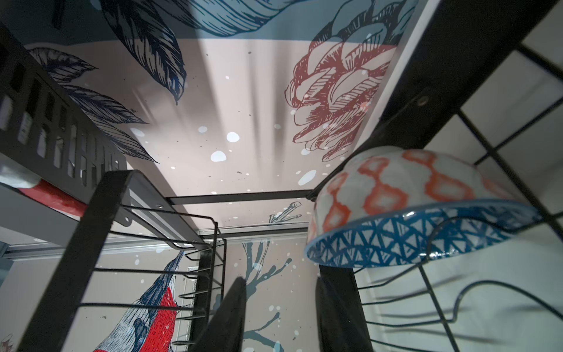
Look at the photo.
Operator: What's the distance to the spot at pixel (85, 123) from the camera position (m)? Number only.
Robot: 0.233
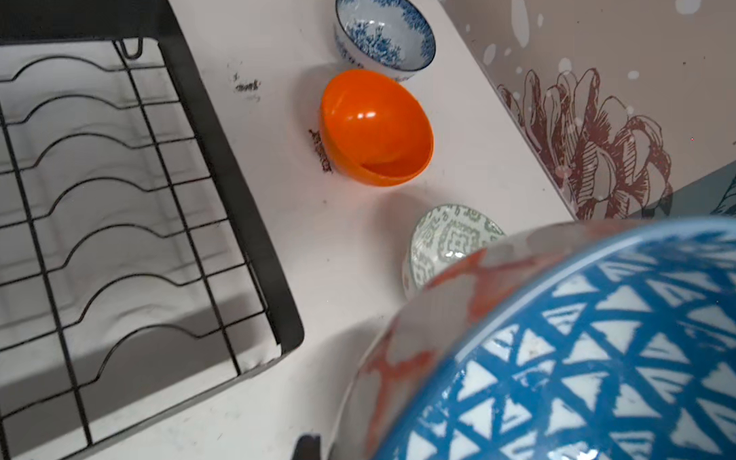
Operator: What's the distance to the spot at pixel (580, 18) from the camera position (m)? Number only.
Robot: 0.572
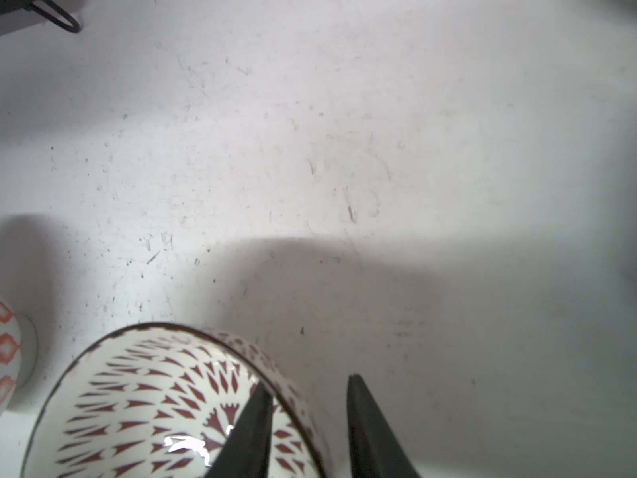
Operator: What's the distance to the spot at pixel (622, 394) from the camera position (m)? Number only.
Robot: 0.101
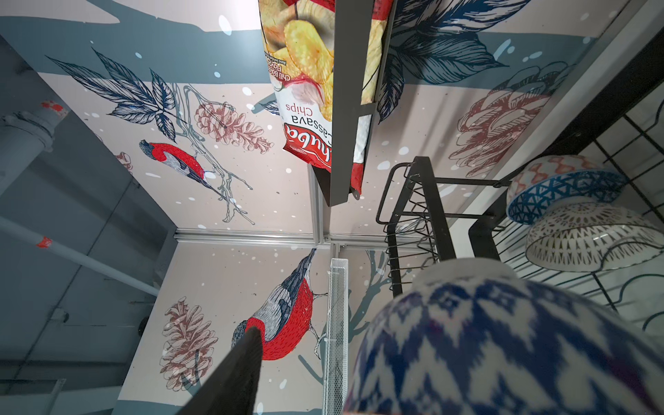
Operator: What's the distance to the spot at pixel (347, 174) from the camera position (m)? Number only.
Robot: 0.374
